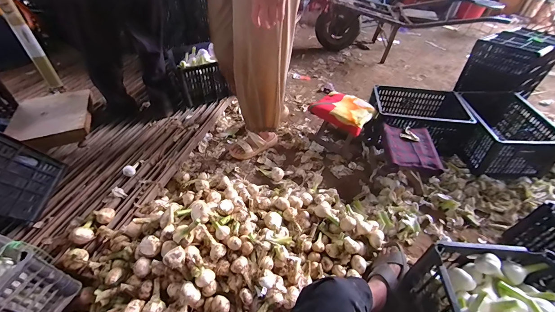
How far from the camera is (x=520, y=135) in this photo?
1.29m

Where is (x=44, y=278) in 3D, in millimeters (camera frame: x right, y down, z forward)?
(-575, 302, 621)

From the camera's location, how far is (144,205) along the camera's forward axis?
97.1 centimetres

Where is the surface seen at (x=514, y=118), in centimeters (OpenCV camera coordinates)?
(128.9, -20.2, 137.2)

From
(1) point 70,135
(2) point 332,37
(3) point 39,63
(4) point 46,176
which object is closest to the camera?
(4) point 46,176

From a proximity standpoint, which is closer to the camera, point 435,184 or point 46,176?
point 46,176

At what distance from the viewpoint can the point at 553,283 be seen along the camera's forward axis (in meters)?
0.72

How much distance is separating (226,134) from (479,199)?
1266 millimetres

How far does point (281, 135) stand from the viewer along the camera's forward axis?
1.42 m

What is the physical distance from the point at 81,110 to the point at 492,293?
164.4 centimetres

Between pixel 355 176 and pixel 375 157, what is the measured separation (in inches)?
6.28

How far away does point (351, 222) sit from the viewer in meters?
0.95

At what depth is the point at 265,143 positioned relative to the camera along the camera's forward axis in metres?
1.33

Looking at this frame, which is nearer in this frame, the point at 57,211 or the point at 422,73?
the point at 57,211

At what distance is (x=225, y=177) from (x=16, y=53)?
5.604ft

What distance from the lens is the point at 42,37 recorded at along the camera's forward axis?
193.2 cm

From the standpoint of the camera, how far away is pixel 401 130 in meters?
1.18

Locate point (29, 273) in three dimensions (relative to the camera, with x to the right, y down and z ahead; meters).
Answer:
(-0.578, 0.275, 0.588)

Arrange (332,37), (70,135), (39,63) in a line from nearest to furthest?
(70,135)
(39,63)
(332,37)

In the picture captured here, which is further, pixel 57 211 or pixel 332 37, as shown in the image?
pixel 332 37

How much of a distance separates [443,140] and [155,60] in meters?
1.51

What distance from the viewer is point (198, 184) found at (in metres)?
1.10

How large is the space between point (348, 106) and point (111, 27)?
3.618 feet
